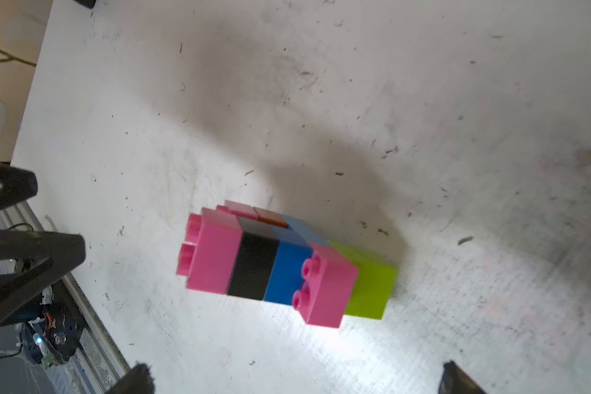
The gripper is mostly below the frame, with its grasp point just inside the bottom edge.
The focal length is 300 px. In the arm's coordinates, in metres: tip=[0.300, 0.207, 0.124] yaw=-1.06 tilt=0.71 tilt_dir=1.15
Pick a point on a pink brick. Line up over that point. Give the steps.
Pink brick: at (330, 273)
Where the gripper would land: (373, 315)
Error right in the picture ≈ -0.009 m
Error up in the picture ≈ 0.028 m
Picture right, in the arm's axes = (cos(yaw), sin(yaw)) = (cos(-1.06), sin(-1.06)) = (0.489, -0.872)
Picture up, in the arm's axes = (-sin(yaw), cos(yaw)) = (0.872, 0.489)
Move = error right · picture right + error up · picture up = -0.009 · (0.489, -0.872) + 0.028 · (0.872, 0.489) = (0.020, 0.022) m
Target = tip + move = (0.300, 0.207) + (0.020, 0.022) = (0.320, 0.229) m
Distance to move = √(0.020² + 0.022²) = 0.030 m
Lined up before the move (within 0.02 m)? 0.030 ≥ 0.02, so no
